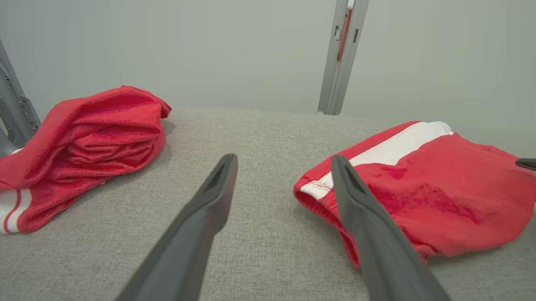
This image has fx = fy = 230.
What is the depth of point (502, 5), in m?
0.588
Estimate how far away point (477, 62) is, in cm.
67.1
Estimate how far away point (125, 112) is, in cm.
24.4
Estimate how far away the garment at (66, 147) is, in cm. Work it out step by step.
True size ≈ 8.3 cm
Opposite edges: (47, 114), (91, 188)
Size in the image = √((91 − 47)² + (188 − 114)²) = 86 px
Distance = focal length × true size ÷ size in the image = 230 × 8.3 ÷ 86 = 22.2 cm
